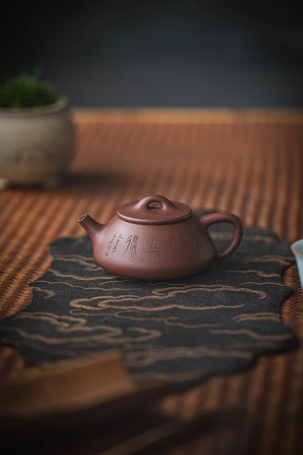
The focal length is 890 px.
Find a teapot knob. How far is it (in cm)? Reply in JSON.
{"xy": [157, 199], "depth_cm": 83.0}
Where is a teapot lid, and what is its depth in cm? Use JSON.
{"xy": [154, 211], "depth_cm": 83.5}
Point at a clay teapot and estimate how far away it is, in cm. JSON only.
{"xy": [158, 240], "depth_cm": 81.6}
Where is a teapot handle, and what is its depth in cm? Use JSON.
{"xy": [236, 230], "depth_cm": 85.3}
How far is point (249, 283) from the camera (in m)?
0.83
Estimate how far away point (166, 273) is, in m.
0.81
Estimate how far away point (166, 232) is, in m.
0.82
